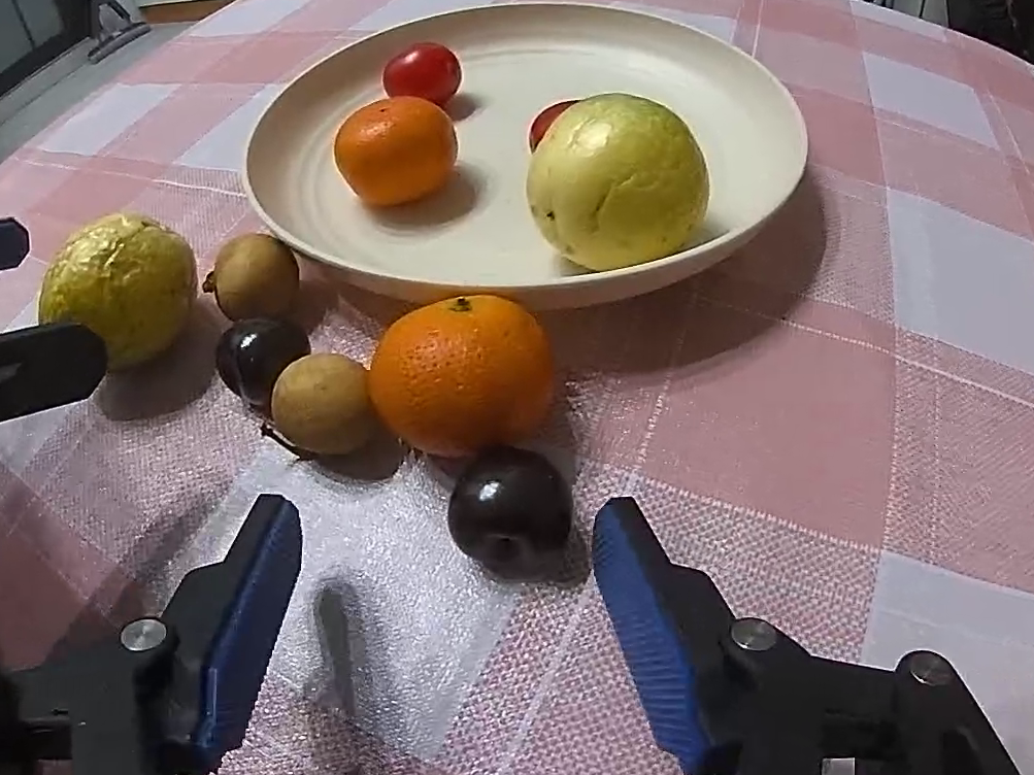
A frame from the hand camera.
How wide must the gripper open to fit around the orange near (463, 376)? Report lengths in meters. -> 0.039 meters
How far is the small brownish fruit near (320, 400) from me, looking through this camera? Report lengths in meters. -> 0.139 meters
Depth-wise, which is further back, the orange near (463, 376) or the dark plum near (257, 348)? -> The dark plum
